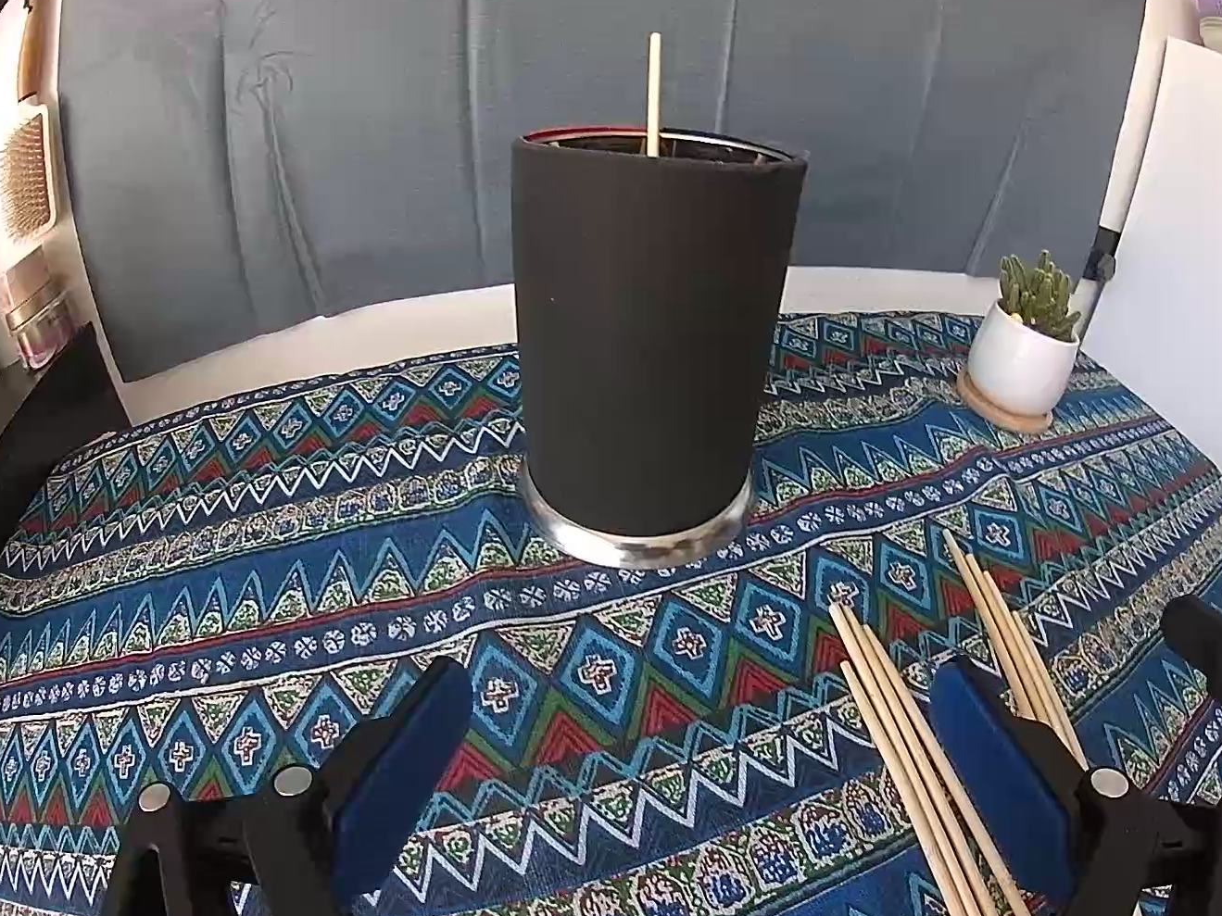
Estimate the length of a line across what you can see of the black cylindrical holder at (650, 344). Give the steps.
True size ~ 9.5 cm
Edge pixels: (520, 343), (769, 353)
Size in pixels = sqrt((769 - 520)**2 + (353 - 343)**2) = 249 px
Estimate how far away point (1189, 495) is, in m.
0.34
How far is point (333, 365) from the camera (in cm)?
41.3
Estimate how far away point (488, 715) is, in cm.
18.3
